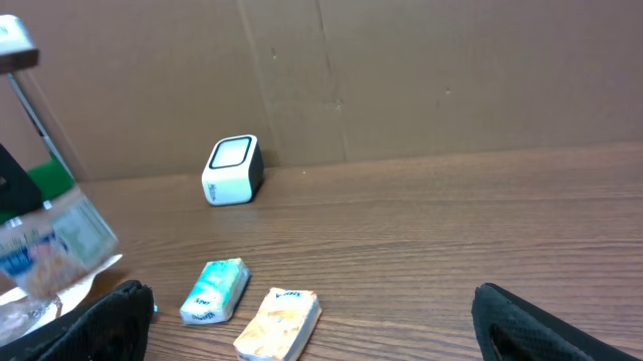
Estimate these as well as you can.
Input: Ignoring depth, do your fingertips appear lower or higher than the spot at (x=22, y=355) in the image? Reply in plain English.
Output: In the image, the fingertips appear higher than the spot at (x=22, y=355).
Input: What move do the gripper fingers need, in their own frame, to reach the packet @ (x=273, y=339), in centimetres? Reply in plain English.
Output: Shift 3.9 cm left, 16.8 cm down and 12.3 cm forward.
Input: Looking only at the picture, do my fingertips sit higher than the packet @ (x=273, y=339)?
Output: Yes.
